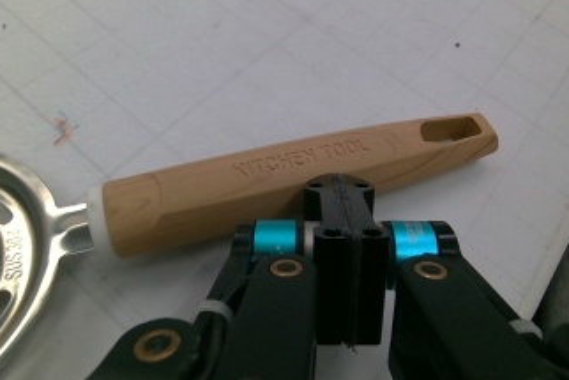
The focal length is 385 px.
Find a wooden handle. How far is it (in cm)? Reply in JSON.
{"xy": [295, 182], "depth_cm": 9.3}
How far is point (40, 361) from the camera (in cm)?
9.3
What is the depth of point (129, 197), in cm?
9.7
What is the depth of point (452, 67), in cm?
15.3
